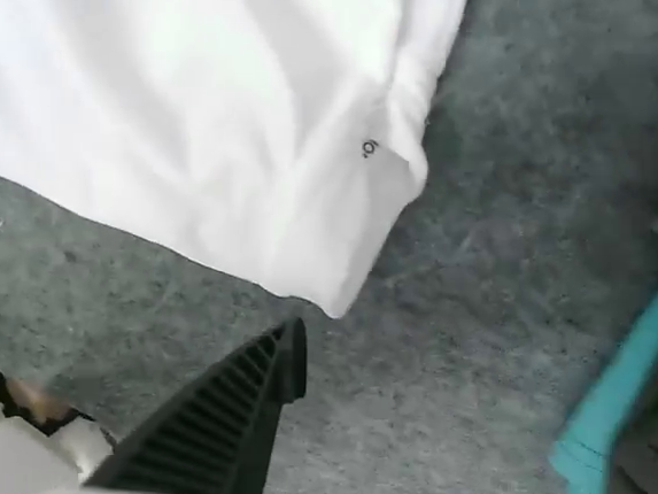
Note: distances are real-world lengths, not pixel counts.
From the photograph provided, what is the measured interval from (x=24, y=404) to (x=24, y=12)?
18.4cm

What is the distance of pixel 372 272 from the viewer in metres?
0.18

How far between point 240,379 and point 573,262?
0.12 metres

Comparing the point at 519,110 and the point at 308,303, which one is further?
the point at 308,303

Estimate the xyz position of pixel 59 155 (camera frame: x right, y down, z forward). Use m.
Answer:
(-0.090, -0.031, 0.178)

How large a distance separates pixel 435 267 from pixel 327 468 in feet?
0.39

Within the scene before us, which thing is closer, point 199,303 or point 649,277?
point 649,277

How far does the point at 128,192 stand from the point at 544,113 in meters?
0.13

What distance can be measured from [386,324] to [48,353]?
148mm

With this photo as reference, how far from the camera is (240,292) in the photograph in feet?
0.64

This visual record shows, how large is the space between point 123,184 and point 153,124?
0.99 inches

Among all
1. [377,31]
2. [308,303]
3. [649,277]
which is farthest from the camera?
[308,303]

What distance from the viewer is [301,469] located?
243 mm

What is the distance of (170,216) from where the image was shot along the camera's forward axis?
177mm

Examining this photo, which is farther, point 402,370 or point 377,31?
point 402,370

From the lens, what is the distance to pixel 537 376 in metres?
0.19

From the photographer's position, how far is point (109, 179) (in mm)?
176

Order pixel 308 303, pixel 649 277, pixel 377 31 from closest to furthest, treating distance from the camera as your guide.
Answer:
1. pixel 377 31
2. pixel 649 277
3. pixel 308 303

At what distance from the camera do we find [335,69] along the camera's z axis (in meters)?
0.14

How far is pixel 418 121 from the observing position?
0.15m

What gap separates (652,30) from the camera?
13.2cm

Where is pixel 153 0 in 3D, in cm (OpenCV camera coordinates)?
(-4.9, -6.9, 14.8)

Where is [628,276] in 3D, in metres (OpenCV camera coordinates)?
(0.097, 0.009, 0.165)
